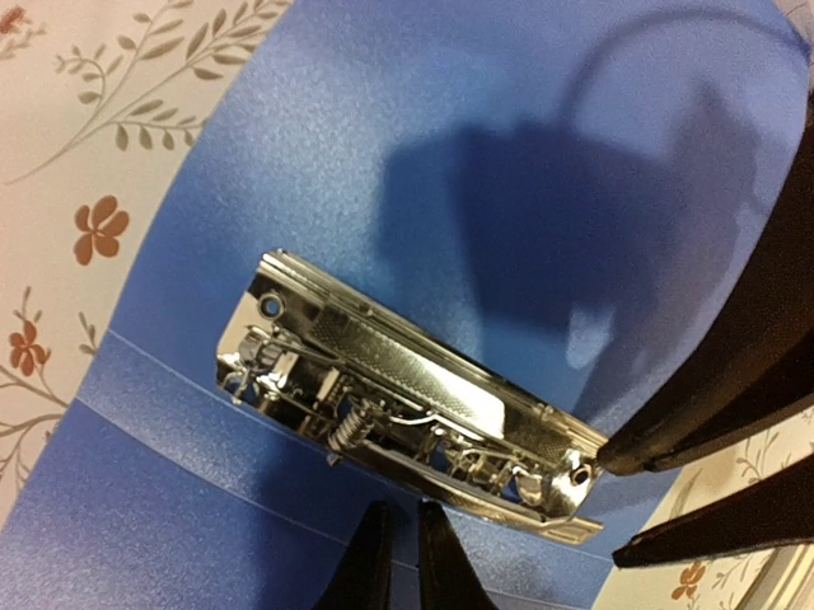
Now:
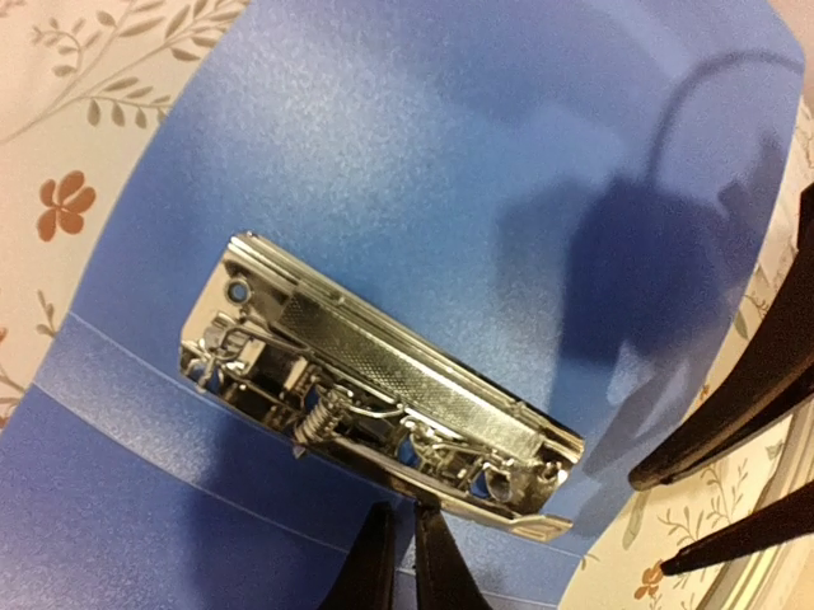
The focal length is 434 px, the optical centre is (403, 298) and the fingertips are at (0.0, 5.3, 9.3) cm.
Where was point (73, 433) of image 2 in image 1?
[114, 445]
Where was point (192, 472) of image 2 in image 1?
[229, 479]
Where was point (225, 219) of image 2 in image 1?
[256, 237]
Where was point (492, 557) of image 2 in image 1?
[524, 562]
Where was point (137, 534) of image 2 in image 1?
[177, 539]
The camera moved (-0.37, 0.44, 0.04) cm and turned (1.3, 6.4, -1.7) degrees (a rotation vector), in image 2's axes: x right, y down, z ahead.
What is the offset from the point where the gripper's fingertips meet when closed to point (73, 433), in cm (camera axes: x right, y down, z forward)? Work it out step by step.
Match in image 1: (114, 445)
Lens distortion: too large to triangulate
Depth by eye: about 7.3 cm
Right of the camera: about -7.2 cm
Down from the camera: about 3.0 cm
From the fingertips = (right, down, depth) - fingertips = (-7.2, 3.0, 7.3) - (0.0, 5.3, 9.3) = (-7.2, -2.3, -2.0) cm
Would closing now pinch that exact spot? no
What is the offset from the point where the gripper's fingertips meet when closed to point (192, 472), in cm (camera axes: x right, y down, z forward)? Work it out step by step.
Match in image 1: (229, 479)
Lens distortion: too large to triangulate
Depth by eye: about 8.1 cm
Right of the camera: about -4.6 cm
Down from the camera: about 3.8 cm
From the fingertips = (right, down, depth) - fingertips = (-4.6, 3.8, 8.1) - (0.0, 5.3, 9.3) = (-4.6, -1.5, -1.2) cm
Would closing now pinch that exact spot? no
